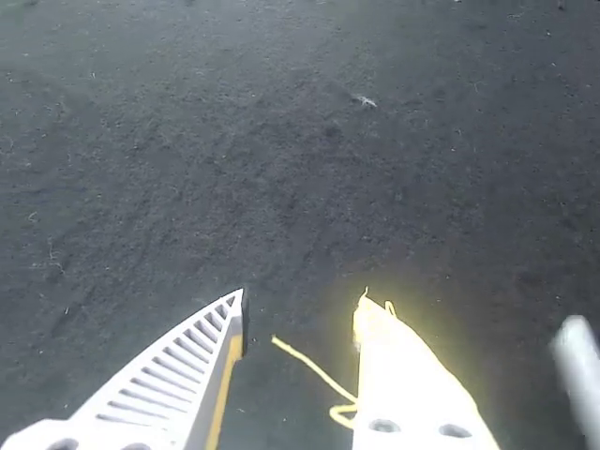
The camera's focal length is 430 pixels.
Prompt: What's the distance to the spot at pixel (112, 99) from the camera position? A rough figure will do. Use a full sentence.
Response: The camera is separated from the spot at pixel (112, 99) by 28 cm.

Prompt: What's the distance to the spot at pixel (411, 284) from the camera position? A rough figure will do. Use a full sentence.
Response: The camera is separated from the spot at pixel (411, 284) by 20 cm.

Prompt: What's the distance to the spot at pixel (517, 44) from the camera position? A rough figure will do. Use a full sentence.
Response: The camera is separated from the spot at pixel (517, 44) by 30 cm.

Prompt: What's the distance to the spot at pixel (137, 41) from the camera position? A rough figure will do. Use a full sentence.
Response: The camera is separated from the spot at pixel (137, 41) by 31 cm.

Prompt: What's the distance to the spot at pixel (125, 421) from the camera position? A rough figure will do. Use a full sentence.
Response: The camera is separated from the spot at pixel (125, 421) by 8 cm.

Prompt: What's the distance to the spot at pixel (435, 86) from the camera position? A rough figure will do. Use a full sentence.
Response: The camera is separated from the spot at pixel (435, 86) by 28 cm.

